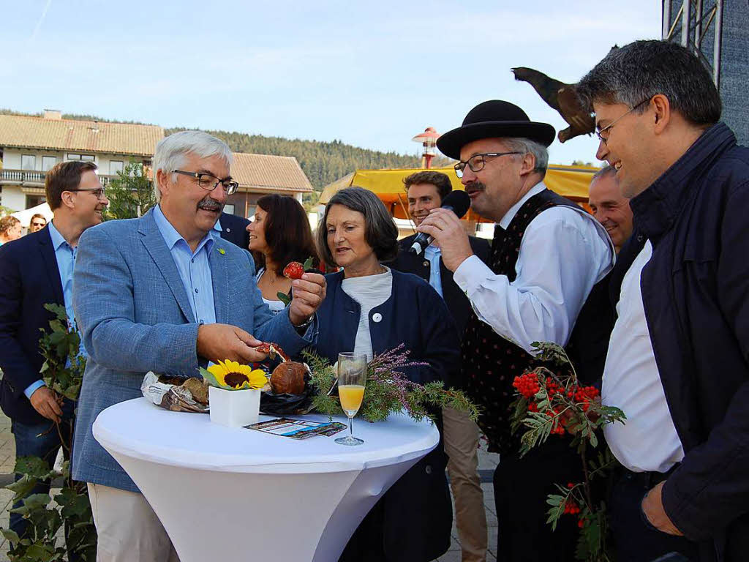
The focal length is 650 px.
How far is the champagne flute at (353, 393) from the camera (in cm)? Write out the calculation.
Endpoints: (352, 353), (350, 445)
Physical span ≈ 28.2 cm
Apparent span = √((352 − 350)² + (445 − 353)²) = 92 px
Depth = focal length × physical span ÷ apparent span = 650 × 28.2 ÷ 92 = 199.2 cm
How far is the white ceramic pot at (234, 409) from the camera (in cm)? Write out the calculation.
Endpoints: (209, 406), (259, 406)
Physical span ≈ 15.6 cm
Apparent span = 259 − 209 = 50 px
Depth = focal length × physical span ÷ apparent span = 650 × 15.6 ÷ 50 = 202.8 cm
